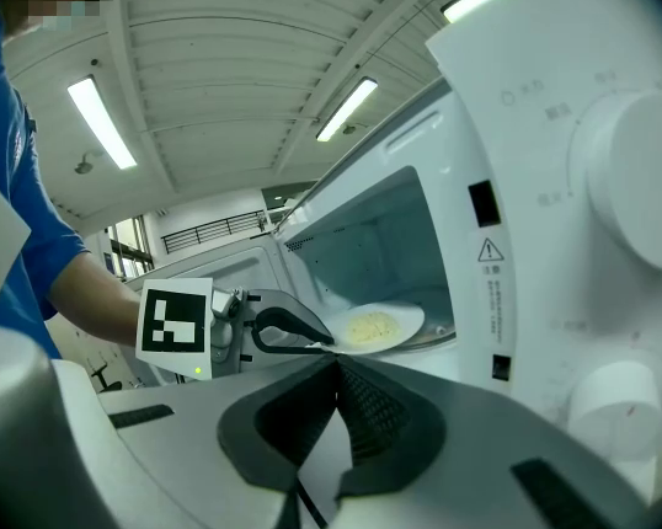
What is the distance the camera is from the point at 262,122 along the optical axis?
2.031 m

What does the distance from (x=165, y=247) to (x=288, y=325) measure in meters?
4.849

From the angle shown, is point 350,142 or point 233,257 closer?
point 233,257

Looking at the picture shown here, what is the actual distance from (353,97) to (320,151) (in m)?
1.700

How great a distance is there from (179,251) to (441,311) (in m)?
4.851

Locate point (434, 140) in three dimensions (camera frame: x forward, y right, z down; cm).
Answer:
(8.1, 5.5, -6.6)

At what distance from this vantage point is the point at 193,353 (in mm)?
120

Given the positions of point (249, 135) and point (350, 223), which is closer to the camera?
point (350, 223)

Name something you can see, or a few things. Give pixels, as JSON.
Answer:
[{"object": "dials", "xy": [646, 199]}]

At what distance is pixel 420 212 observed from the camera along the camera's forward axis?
1.165 feet

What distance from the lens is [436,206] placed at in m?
0.096

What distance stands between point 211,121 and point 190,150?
0.580 meters

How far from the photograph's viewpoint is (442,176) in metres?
0.086

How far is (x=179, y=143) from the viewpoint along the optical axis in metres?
1.675

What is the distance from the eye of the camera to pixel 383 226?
0.446 meters

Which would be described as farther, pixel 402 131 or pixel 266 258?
pixel 266 258

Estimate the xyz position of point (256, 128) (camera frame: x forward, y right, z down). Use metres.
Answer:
(2.106, -1.015, -1.843)

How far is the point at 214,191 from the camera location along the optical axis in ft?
9.077
